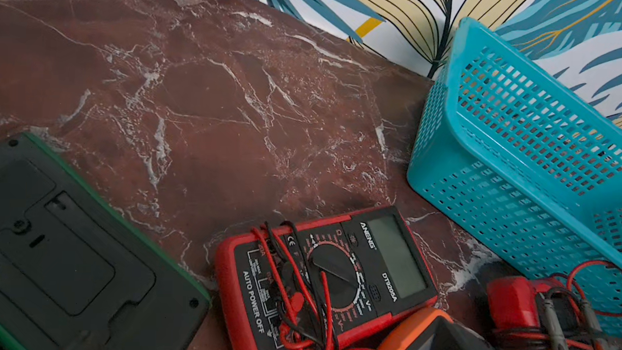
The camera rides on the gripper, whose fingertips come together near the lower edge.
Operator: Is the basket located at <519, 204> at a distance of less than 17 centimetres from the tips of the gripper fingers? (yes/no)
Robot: no
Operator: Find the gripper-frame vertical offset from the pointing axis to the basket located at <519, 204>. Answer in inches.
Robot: down 4.0
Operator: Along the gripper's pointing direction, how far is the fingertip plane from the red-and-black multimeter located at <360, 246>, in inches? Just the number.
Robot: 6.1
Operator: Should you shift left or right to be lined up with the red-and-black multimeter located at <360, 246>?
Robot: right
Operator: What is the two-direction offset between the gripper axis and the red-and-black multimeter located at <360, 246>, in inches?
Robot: right 3.0 and down 4.4
